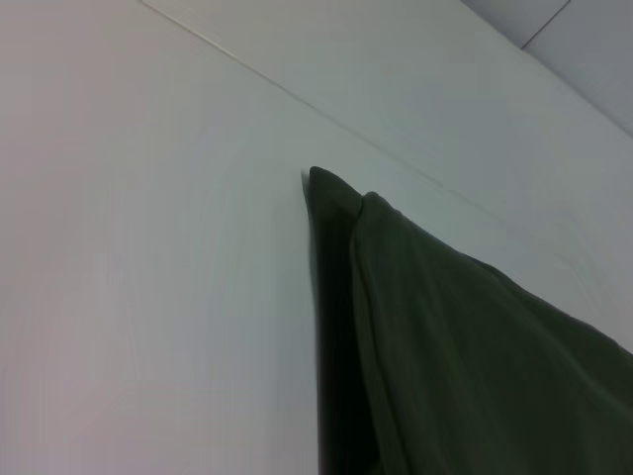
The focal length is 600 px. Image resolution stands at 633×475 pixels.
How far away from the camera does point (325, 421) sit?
0.220 m

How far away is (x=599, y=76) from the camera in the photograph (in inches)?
40.34

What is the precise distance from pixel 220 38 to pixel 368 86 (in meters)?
0.143

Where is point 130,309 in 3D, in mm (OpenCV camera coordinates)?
(-59, 22, 198)

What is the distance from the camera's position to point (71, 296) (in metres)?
0.188

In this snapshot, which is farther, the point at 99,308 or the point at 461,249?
the point at 461,249

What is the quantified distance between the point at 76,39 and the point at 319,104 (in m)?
0.161

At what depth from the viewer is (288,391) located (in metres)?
0.218

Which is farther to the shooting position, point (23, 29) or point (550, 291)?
point (550, 291)

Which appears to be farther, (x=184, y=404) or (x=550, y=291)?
(x=550, y=291)

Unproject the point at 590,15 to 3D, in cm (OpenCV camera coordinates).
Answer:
(44.0, -35.5, 95.3)

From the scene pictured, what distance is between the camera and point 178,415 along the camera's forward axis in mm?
184

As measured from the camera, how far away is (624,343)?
1.482ft

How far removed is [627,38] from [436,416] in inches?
37.36

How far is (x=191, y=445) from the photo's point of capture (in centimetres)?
18.1

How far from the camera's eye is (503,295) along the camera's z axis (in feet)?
1.148

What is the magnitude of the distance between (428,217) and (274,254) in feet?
0.502

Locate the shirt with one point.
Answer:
(445,335)
